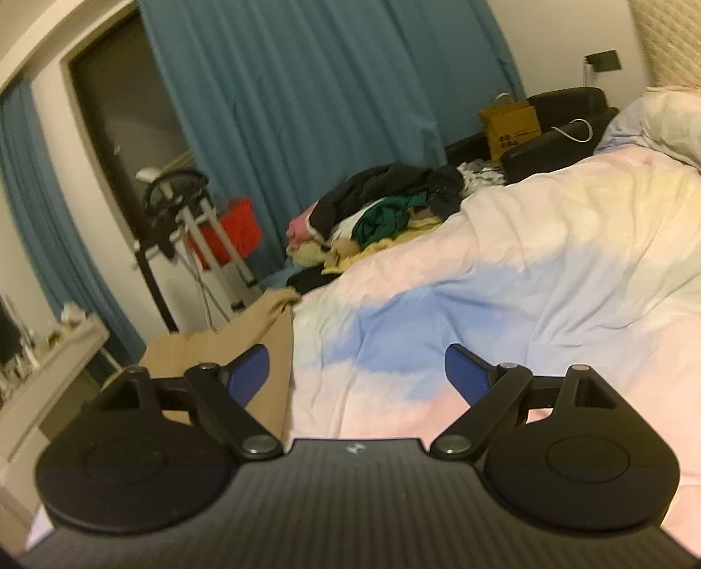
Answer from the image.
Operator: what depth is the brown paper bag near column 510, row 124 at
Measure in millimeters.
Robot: I'd estimate 1244mm.
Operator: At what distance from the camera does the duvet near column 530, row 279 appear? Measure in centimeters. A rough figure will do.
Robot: Around 37cm.
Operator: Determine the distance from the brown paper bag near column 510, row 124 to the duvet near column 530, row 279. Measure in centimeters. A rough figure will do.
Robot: Around 124cm, point to point.
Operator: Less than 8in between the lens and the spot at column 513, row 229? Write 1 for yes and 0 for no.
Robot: 0
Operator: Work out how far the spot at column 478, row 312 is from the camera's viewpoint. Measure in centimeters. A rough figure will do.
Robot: Approximately 37cm.
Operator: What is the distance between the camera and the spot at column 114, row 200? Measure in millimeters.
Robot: Approximately 1572mm.
